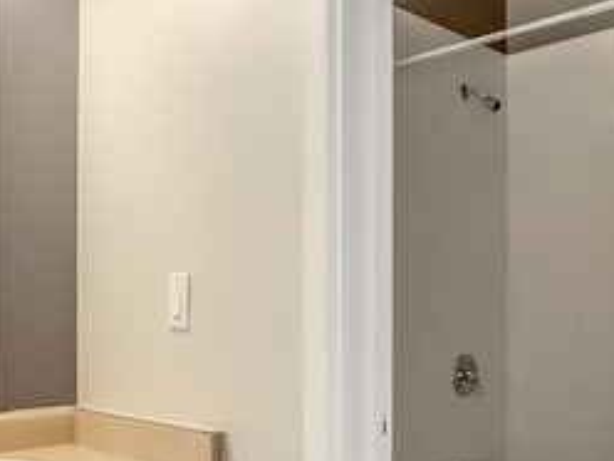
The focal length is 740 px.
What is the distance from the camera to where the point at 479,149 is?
3106 millimetres

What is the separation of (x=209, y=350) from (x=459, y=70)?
1.92 metres

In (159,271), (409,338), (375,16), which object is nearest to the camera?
(375,16)

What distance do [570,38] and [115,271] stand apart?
2220mm

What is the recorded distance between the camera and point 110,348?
1.75m

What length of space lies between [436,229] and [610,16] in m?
1.09

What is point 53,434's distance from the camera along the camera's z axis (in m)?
1.75

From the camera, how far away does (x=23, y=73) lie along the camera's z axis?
1873 mm

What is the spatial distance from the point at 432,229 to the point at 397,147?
34 centimetres

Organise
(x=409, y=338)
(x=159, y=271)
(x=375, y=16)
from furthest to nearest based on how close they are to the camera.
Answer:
(x=409, y=338)
(x=159, y=271)
(x=375, y=16)

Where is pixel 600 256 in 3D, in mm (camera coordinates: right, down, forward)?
(1146, 117, 2979)

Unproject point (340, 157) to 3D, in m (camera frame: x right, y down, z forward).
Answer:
(0.05, -0.12, 1.29)

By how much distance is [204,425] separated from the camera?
57.9 inches

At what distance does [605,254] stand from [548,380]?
1.81ft

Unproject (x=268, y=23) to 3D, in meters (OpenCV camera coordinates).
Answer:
(-0.08, -0.38, 1.45)

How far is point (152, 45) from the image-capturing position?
1.72m

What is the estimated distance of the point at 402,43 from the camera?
267cm

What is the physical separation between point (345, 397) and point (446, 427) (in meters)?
1.69

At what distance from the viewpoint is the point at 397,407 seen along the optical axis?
8.61 feet

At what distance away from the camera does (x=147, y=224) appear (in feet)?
5.50

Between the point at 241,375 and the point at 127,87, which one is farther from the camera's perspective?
the point at 127,87

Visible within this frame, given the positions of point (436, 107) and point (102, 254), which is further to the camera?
point (436, 107)

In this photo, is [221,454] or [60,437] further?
[60,437]
